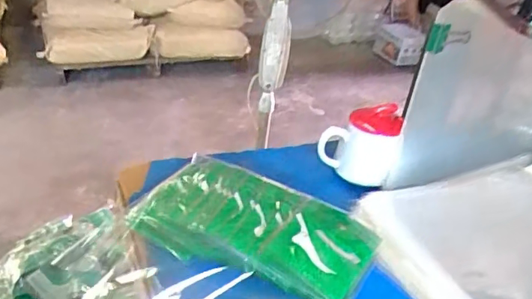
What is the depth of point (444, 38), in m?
0.583
